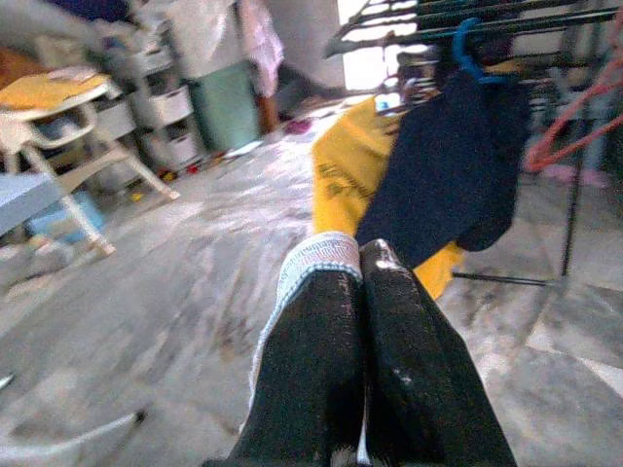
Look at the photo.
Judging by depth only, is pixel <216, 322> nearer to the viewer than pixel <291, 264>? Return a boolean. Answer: false
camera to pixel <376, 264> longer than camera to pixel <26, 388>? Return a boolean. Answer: false
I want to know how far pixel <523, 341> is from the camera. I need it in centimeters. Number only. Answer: 105.2
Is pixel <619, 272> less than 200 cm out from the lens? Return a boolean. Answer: true
